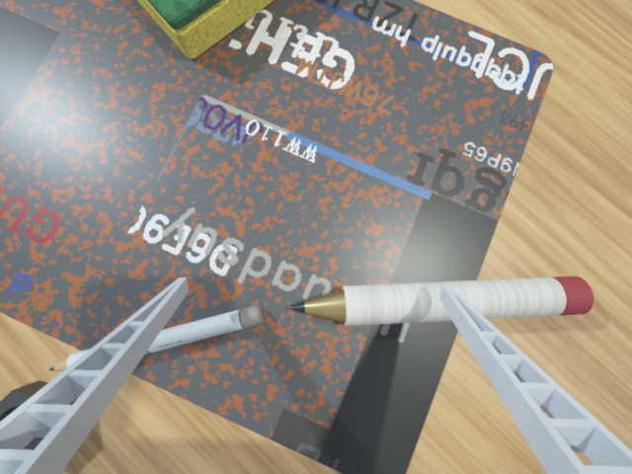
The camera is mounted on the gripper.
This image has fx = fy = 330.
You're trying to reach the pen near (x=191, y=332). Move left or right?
Left
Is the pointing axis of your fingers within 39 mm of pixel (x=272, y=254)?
Yes
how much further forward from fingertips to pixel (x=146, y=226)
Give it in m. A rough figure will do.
0.03 m
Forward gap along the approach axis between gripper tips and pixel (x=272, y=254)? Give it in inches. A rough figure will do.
1 in
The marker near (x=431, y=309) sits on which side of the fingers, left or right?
Right
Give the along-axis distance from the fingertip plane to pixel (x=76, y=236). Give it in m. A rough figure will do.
0.03 m
